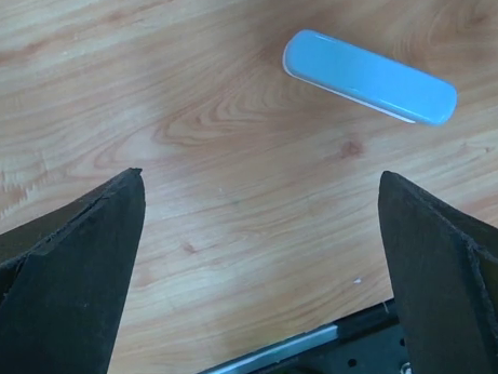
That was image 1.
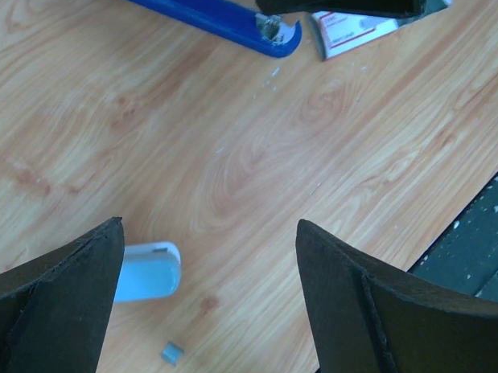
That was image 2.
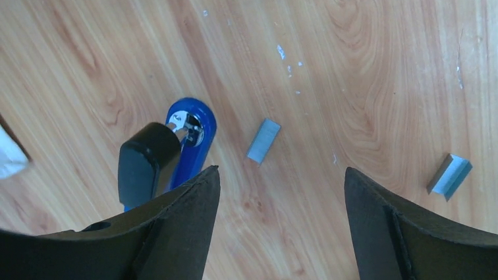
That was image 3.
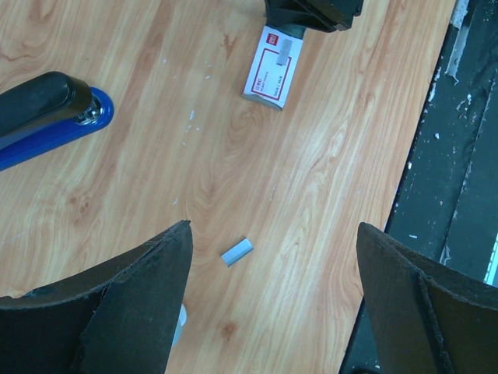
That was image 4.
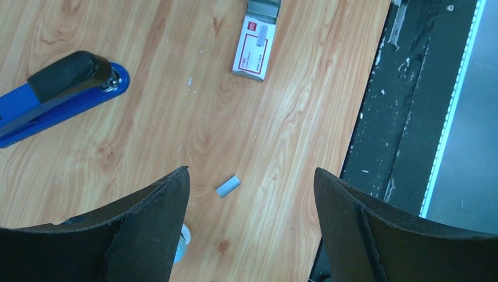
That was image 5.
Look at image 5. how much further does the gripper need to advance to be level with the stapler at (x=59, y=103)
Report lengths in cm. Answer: 10.2 cm
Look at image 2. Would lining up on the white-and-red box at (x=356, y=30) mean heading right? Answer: yep
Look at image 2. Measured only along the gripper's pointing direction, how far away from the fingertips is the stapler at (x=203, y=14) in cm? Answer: 13.7 cm
